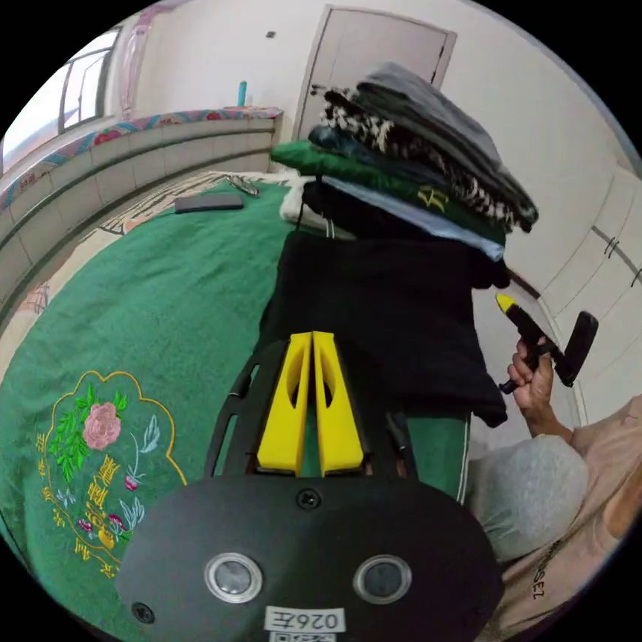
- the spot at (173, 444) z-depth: 6.0 in
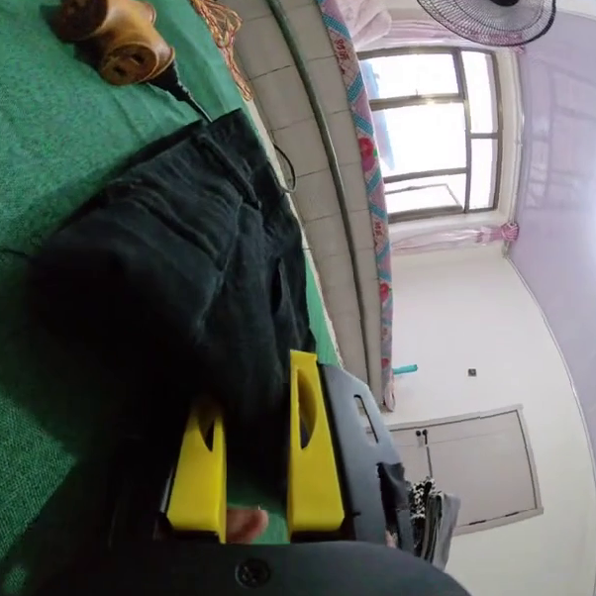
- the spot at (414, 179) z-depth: 133.3 in
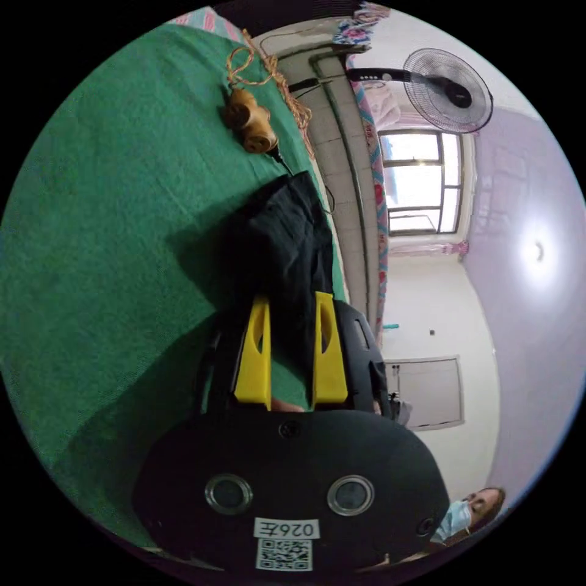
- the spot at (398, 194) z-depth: 103.3 in
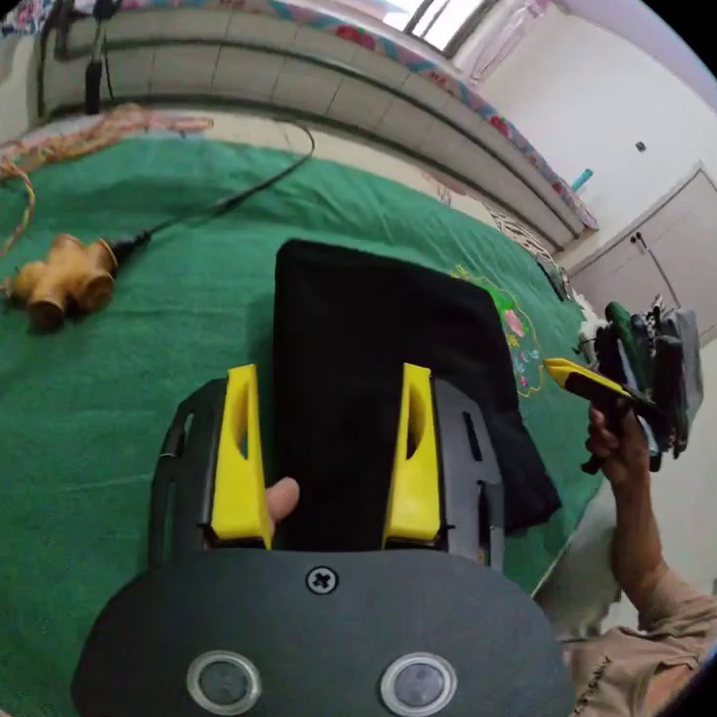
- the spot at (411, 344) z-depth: 9.8 in
